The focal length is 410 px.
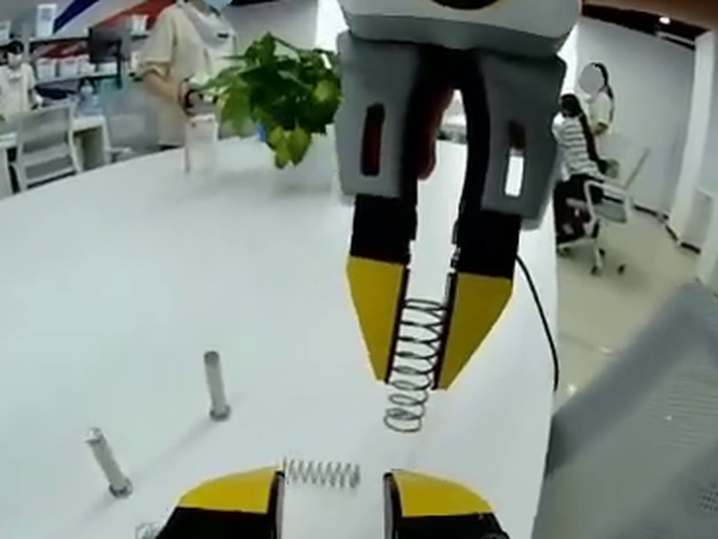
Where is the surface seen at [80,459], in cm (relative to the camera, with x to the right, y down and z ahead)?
(-19.9, 13.6, 22.4)

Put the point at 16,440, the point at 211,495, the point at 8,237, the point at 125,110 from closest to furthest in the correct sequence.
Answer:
the point at 211,495 < the point at 16,440 < the point at 8,237 < the point at 125,110

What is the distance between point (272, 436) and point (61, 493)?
0.537 feet

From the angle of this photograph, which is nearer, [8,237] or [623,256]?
[8,237]

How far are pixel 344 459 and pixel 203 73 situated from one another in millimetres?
1544

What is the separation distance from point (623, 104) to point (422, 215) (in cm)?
533.4

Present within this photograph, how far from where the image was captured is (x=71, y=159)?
7.997 feet

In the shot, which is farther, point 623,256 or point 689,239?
point 689,239

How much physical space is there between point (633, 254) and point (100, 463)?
402.7 centimetres

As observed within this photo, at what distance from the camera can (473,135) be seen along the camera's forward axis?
144mm

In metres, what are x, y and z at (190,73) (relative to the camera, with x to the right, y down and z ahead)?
(-0.640, -0.763, 1.367)

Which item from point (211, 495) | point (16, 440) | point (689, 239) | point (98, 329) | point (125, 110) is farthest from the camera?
point (689, 239)

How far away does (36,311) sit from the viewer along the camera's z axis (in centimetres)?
37.5

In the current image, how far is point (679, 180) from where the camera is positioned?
3.896 m

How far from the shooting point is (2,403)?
0.245 metres

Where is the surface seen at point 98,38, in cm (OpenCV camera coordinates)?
(-253.6, -233.4, 301.1)

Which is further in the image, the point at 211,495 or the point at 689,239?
the point at 689,239

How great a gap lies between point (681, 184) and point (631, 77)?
1.566 m

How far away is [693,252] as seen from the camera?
3598 mm

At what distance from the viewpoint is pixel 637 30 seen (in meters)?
3.880

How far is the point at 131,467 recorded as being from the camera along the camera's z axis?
229 mm

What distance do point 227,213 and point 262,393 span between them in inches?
18.14

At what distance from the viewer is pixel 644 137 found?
430.5cm
